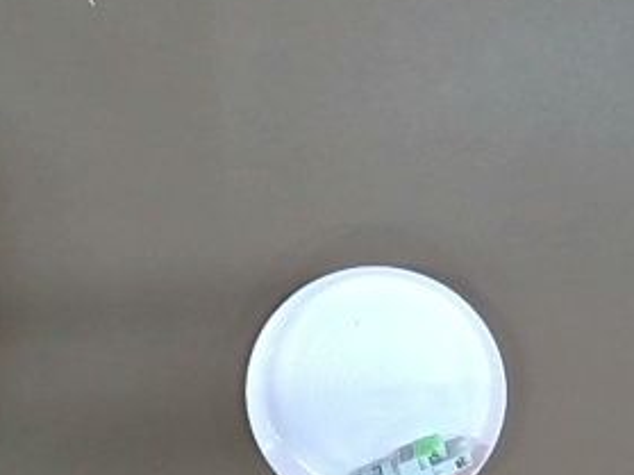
Please tell me the depth of the point at (580, 14) as seen from the camera.
Answer:
about 59.9 centimetres
If you stretched a string from the point at (201, 389) straight to the point at (362, 239), how long would it be?
Answer:
about 16.2 centimetres
In this picture, how far from the camera is the point at (135, 21)?
Answer:
about 62.9 centimetres
Estimate the camera's range to the point at (362, 239).
Answer:
about 62.6 centimetres
Could you estimate how far the point at (39, 239) is from the camera?
Answer:
about 64.9 centimetres
how about the point at (585, 342), is it farther than 28 centimetres from the camera
(Y/N)
Answer:
Y
